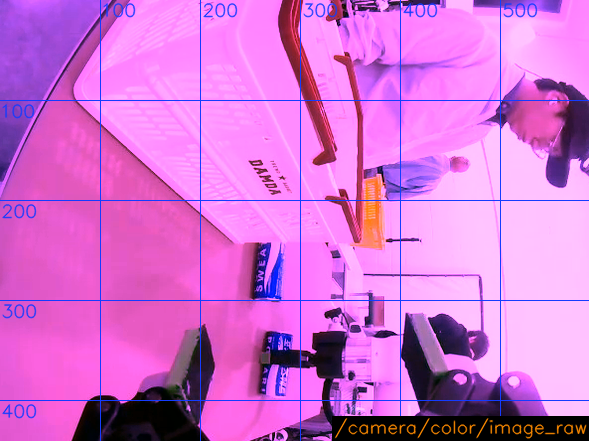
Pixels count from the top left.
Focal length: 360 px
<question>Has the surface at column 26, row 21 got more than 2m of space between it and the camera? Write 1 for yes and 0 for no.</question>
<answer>0</answer>
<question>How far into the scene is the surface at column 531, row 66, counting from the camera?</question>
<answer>About 4.13m</answer>
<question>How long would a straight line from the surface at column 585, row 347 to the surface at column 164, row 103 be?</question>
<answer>About 5.08m</answer>
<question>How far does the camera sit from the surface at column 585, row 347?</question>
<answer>About 3.25m</answer>
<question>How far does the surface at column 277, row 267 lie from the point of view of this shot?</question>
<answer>About 0.66m</answer>
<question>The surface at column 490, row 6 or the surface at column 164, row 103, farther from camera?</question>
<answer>The surface at column 490, row 6</answer>
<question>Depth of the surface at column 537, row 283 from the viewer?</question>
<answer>About 3.81m</answer>
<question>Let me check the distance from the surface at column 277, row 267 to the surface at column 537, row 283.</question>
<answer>About 4.50m</answer>
